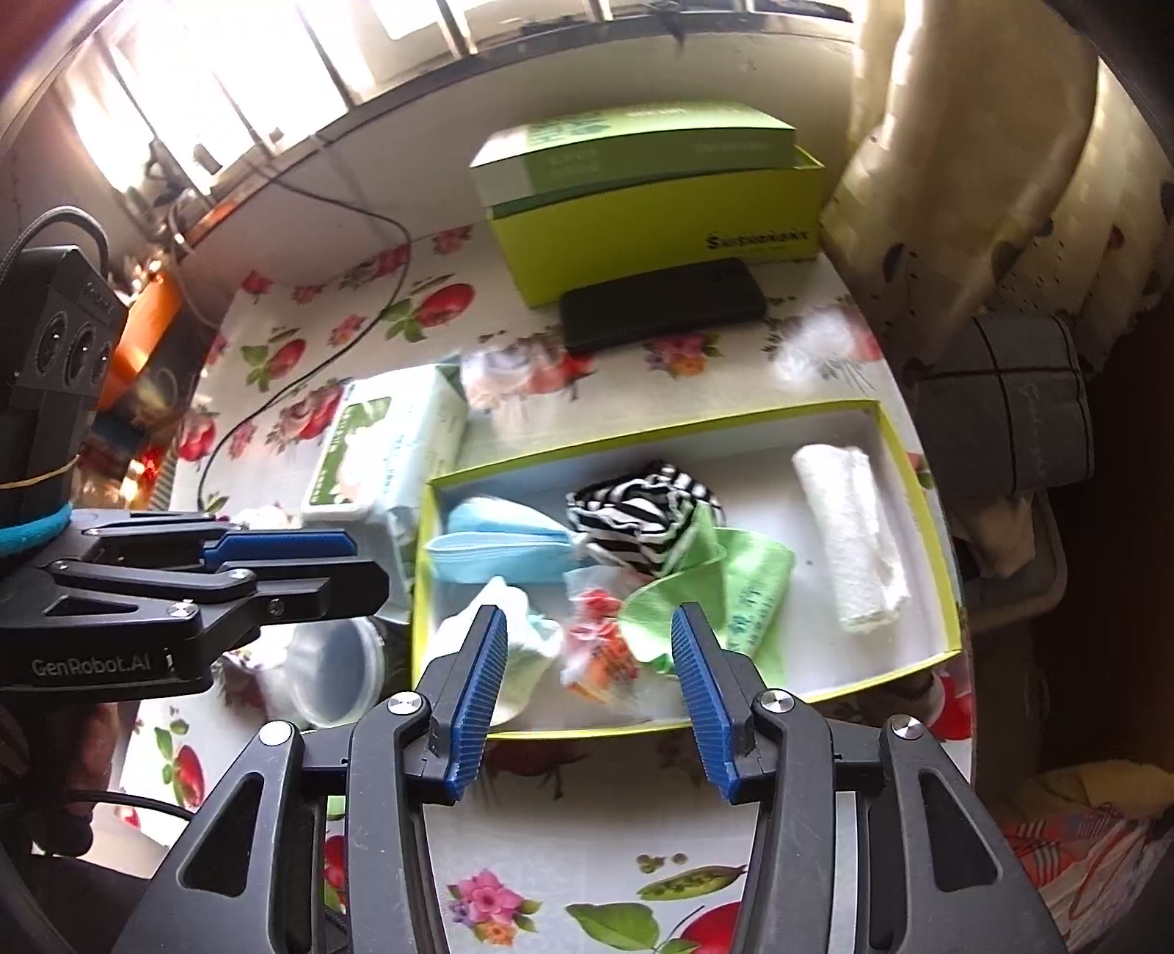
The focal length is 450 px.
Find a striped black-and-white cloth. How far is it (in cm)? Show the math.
Position in the image: (633, 518)
Endpoints: (585, 545), (715, 497)
Span in the image = √((715 − 585)² + (545 − 497)²) = 139 px
Actual span ≈ 7.5 cm
Distance from the camera = focal length × actual span / span in the image = 450 × 7.5 / 139 = 24.3 cm
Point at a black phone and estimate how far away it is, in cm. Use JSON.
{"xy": [679, 299], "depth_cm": 32.7}
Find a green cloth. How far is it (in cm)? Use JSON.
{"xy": [731, 571], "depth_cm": 20.6}
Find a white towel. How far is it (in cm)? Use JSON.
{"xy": [837, 481], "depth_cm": 21.2}
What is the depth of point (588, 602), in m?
0.214
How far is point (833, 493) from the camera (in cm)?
21.0
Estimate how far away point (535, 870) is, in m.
0.186
